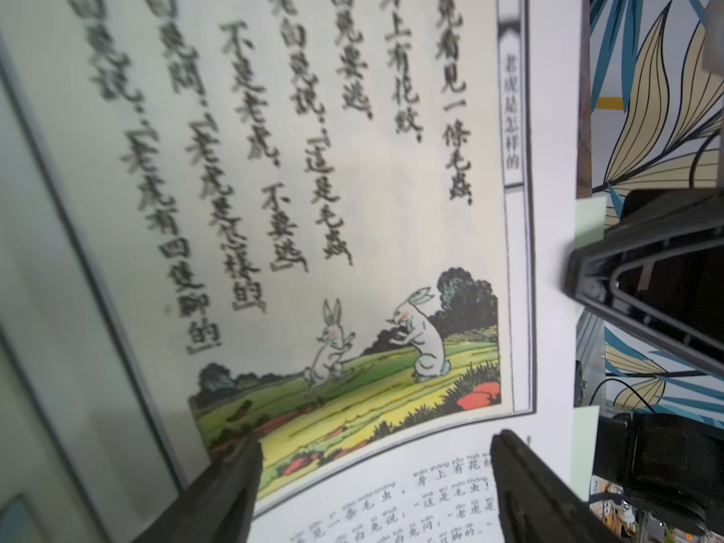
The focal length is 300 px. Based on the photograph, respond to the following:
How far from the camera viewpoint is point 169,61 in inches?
2.88

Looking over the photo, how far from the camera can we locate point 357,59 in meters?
0.080

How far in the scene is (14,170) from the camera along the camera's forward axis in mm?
67

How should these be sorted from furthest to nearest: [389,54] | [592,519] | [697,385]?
[697,385], [389,54], [592,519]

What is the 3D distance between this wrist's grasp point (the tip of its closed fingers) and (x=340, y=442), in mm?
13

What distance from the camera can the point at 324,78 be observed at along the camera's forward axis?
7.8cm

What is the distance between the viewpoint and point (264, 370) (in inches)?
3.54

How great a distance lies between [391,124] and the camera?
0.280 feet

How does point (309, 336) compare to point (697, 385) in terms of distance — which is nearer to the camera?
point (309, 336)

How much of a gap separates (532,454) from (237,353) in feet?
0.275

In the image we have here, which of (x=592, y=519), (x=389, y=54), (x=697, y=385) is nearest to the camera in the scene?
(x=592, y=519)

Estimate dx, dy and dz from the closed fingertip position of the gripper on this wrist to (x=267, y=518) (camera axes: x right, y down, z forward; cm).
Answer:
(-3.5, 2.6, 0.6)

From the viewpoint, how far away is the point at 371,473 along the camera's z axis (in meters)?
0.108

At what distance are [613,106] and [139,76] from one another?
0.613 m

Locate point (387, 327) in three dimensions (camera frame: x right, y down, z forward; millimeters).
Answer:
(8, 17, 98)

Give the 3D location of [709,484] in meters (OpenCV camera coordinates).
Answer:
(0.304, 0.174, 0.252)

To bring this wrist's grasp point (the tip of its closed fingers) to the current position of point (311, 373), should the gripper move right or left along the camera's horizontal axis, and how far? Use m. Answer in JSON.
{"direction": "left", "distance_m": 0.020}

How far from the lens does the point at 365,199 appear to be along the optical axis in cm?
8.8

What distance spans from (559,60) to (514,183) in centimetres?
3.4

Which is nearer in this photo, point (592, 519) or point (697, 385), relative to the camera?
point (592, 519)

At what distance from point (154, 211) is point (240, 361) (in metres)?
0.043

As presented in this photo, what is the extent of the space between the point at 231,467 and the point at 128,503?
1.16 inches

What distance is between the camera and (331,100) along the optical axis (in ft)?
0.262

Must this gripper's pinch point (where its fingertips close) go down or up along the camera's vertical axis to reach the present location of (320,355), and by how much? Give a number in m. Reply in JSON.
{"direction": "up", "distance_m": 0.026}

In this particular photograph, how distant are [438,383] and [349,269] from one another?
51 millimetres

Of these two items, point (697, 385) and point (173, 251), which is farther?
point (697, 385)

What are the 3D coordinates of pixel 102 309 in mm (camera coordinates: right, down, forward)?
(-61, 8, 74)
